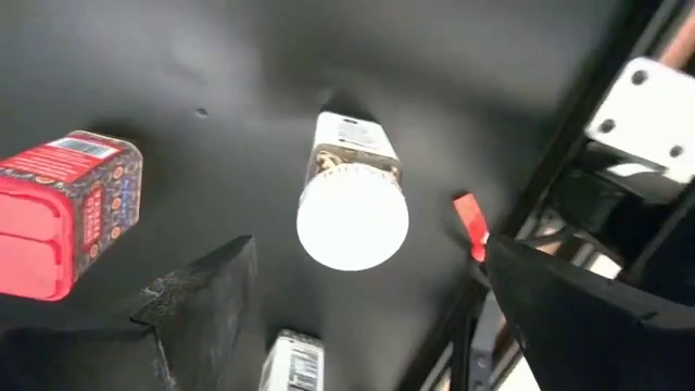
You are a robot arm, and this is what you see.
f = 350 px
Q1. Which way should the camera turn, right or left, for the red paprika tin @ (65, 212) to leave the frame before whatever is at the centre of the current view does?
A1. Right

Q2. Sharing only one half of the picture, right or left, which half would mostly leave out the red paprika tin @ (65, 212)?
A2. Right

